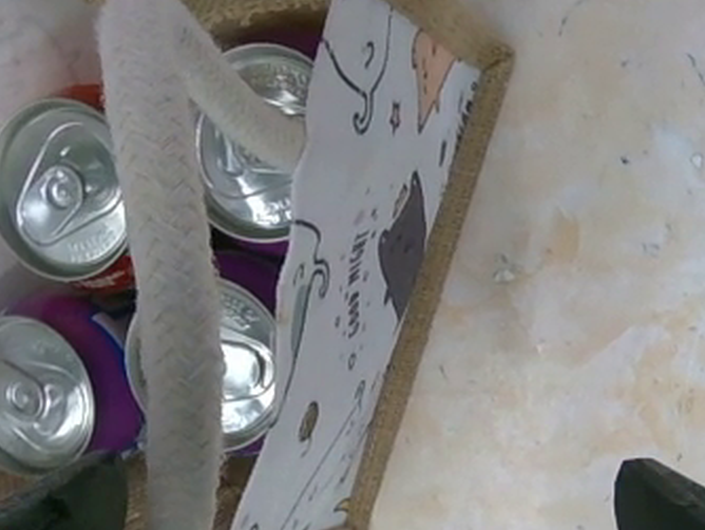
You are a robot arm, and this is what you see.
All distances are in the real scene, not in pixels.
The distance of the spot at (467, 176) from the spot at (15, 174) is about 16.5 centimetres.
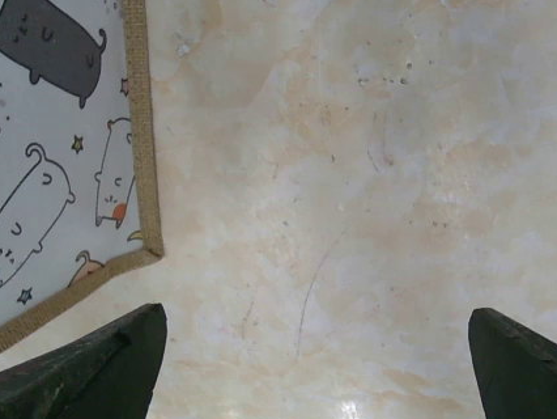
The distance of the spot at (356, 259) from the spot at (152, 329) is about 17.1 centimetres.
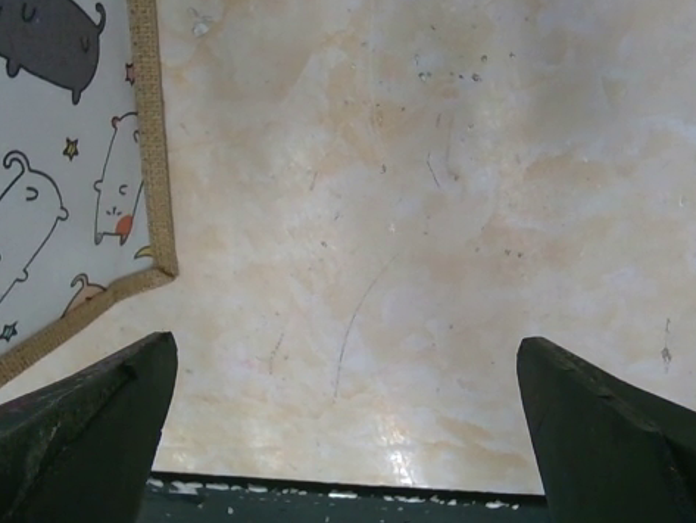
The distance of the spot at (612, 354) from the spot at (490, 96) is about 12.5 centimetres.
